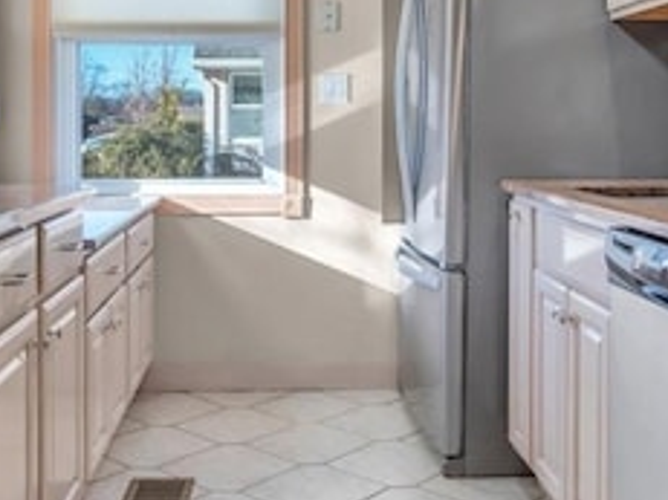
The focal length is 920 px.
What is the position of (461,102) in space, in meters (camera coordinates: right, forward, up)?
(0.38, 2.70, 0.44)

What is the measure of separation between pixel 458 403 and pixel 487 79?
0.97 metres

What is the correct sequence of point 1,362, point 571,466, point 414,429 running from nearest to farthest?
point 1,362, point 571,466, point 414,429

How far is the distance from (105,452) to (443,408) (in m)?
1.01

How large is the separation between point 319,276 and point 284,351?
33 centimetres

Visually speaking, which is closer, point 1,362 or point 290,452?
point 1,362

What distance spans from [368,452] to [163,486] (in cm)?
67

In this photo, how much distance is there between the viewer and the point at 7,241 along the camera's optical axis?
1.72 metres

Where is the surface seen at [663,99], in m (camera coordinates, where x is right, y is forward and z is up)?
(1.02, 2.78, 0.47)

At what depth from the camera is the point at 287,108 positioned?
3.59 meters

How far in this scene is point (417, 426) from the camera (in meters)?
3.25

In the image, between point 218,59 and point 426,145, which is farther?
point 218,59

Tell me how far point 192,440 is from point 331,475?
56 centimetres

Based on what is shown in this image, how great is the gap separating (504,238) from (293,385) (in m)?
1.30

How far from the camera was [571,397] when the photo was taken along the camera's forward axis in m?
2.25

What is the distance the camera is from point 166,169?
373 centimetres

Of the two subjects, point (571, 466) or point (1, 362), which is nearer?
point (1, 362)

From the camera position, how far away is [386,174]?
3.64 metres

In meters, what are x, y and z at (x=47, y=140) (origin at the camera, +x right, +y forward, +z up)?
(-1.10, 3.54, 0.43)

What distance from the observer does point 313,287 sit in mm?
3707

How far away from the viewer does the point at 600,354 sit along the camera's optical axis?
2.06m

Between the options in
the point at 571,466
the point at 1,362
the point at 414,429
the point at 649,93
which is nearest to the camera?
the point at 1,362

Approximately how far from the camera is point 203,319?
12.2 ft
